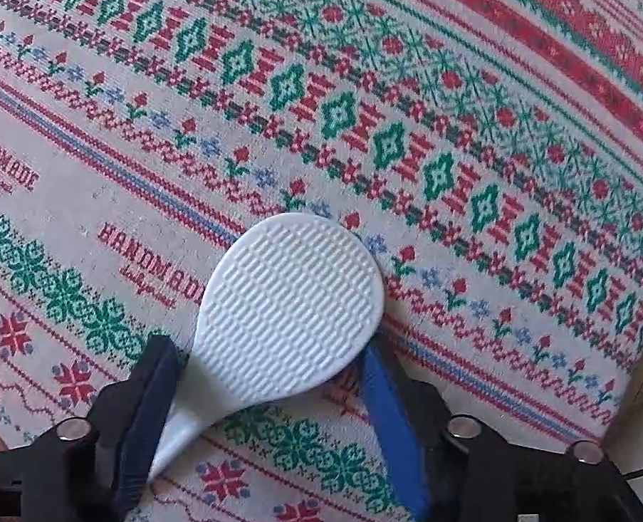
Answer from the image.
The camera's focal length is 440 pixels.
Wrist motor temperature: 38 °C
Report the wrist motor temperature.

38 °C

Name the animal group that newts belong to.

Amphibians

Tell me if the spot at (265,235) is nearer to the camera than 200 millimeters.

yes

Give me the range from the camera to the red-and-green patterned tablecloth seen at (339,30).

127 millimeters

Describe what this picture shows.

A white paddle-shaped utensil with a bumpy surface lies between two black and blue gripper fingers on a cloth with red, green and blue folk-style patterns.

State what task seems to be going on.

The gripper seems to be picking up or putting down a white paddle-shaped utensil.

